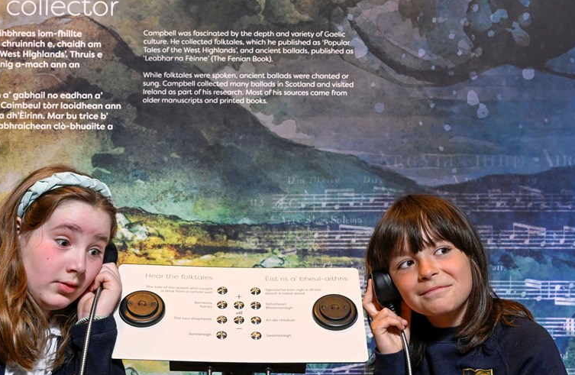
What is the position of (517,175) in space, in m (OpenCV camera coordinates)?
(0.77, -0.04, 2.49)

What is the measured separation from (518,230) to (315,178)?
702 millimetres

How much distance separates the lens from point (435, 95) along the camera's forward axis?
2493 millimetres

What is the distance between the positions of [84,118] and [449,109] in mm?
1215

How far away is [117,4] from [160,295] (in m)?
1.22

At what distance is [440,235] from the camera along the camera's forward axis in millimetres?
1686

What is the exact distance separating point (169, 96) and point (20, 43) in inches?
20.4

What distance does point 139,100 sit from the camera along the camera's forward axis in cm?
244

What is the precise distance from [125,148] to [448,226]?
1196 millimetres

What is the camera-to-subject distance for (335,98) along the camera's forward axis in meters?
2.47

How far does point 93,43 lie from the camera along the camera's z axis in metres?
2.44

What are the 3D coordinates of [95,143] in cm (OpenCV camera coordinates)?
(-64, -14, 243)

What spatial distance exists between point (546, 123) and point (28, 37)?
1.75 metres

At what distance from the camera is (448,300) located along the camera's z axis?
1.64m

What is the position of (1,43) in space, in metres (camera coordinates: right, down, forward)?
(-0.94, -0.47, 2.42)

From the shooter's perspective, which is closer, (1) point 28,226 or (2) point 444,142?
(1) point 28,226

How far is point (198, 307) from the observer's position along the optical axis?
5.21ft

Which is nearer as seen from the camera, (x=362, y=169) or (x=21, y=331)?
(x=21, y=331)

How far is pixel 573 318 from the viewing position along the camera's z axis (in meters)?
2.48

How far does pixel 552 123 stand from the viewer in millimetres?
2512

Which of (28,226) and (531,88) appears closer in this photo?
(28,226)
